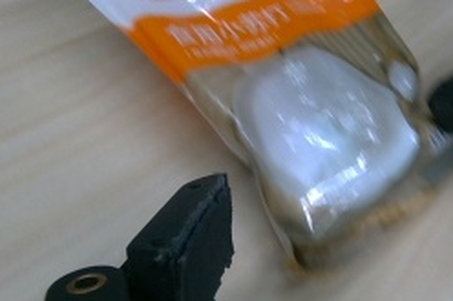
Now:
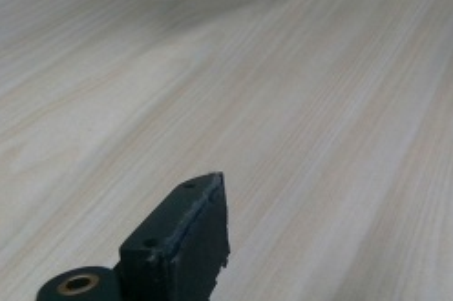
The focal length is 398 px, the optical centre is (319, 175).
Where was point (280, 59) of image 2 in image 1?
[410, 289]
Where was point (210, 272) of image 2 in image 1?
on the gripper
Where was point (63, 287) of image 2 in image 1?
on the gripper
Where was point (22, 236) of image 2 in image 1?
out of view
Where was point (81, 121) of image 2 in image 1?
out of view
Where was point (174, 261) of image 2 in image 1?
on the gripper
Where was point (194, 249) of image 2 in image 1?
on the gripper
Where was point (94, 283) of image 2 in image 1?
on the gripper
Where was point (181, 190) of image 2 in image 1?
on the gripper
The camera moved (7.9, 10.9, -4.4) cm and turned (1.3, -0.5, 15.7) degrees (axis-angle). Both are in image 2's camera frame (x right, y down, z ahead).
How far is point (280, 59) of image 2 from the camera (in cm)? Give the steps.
In image 1: (410, 289)
Lens distortion: small
Corrected for the turn = (410, 289) rotated by (-1.3, 0.5, -15.7) degrees = (443, 269)
Shift in y = 269 - 59 = 210 px
Pixels from centre = 269 - 175 = 94 px
Depth = (focal length * move down - pixels from centre * move ahead) / shift = (398 * 10.9 - 94 * (-4.4)) / 210 = (4338.2 - (-413.6)) / 210 = 4751.8 / 210 = 22.6 cm
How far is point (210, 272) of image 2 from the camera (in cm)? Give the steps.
In image 1: it moves with the camera, so can't triangulate
Estimated depth ~ 8.7 cm
